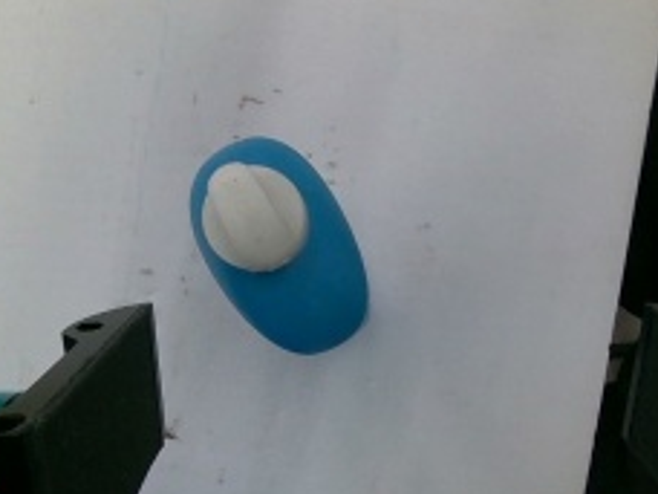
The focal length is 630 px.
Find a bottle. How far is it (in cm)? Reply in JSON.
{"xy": [284, 249], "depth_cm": 19.6}
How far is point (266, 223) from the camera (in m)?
0.190
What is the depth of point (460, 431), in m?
0.383
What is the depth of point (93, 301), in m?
0.393
